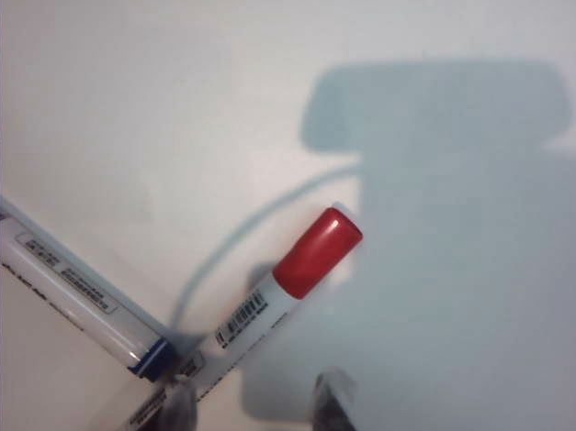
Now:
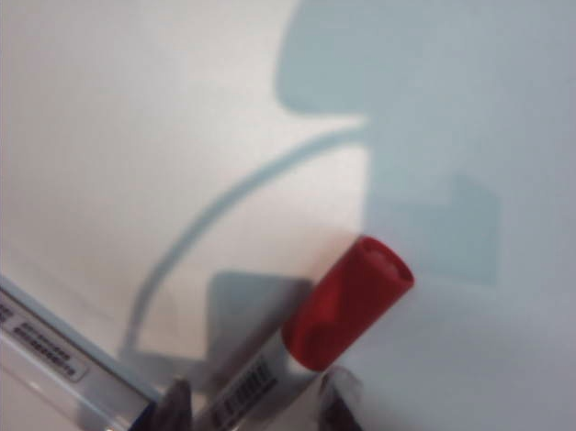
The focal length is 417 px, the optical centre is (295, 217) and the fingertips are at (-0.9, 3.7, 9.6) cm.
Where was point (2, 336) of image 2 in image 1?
[51, 276]
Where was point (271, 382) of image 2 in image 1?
[263, 306]
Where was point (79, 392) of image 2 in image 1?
[108, 322]
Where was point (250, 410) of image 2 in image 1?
[246, 327]
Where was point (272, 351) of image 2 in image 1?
[266, 285]
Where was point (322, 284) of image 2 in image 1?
[302, 238]
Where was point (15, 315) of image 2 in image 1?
[61, 262]
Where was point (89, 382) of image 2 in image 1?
[117, 316]
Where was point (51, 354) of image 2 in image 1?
[90, 292]
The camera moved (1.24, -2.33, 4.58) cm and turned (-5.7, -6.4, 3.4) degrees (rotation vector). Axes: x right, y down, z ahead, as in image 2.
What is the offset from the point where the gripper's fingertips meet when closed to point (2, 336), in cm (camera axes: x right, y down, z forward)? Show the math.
In image 1: (51, 276)
Lens distortion: small
With the camera's turn undone = (51, 276) rotated by (5.7, 6.4, -3.4) degrees = (114, 244)
Disparity in x = 114 - 2 = 112 px
Pixels from centre = 114 - 295 = -181 px
Depth = (focal length * move right - pixels from centre * move ahead) / disparity = (417 * 1.24 - (-181) * 4.58) / 112 = (517.08 - (-828.98)) / 112 = 1346.06 / 112 = 12.0 cm
Right of the camera = (x - centre x) * depth / focal length = (2 - 295) * 12.0 / 417 = -8.4 cm
Down from the camera = (y - centre y) * depth / focal length = (336 - 217) * 12.0 / 417 = 3.4 cm
Offset = (right, down, depth) - fingertips = (-8.4, 3.4, 12.0) - (-0.9, 3.7, 9.6) = (-7.5, -0.3, 2.4) cm
Would the fingertips close on that exact spot? no
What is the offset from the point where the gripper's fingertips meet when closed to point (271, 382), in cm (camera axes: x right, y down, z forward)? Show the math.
In image 1: (263, 306)
Lens distortion: small
With the camera's turn undone = (263, 306) rotated by (5.7, 6.4, -3.4) degrees = (314, 264)
Disparity in y = 264 - 382 = -118 px
Pixels from centre = 264 - 217 = 47 px
Depth = (focal length * move down - pixels from centre * move ahead) / disparity = (417 * (-2.33) - 47 * 4.58) / (-118) = (-971.61 - 215.26) / (-118) = -1186.87 / (-118) = 10.1 cm
Right of the camera = (x - centre x) * depth / focal length = (271 - 295) * 10.1 / 417 = -0.6 cm
Down from the camera = (y - centre y) * depth / focal length = (382 - 217) * 10.1 / 417 = 4.0 cm
Offset = (right, down, depth) - fingertips = (-0.6, 4.0, 10.1) - (-0.9, 3.7, 9.6) = (0.3, 0.3, 0.5) cm
Would the fingertips close on that exact spot? yes
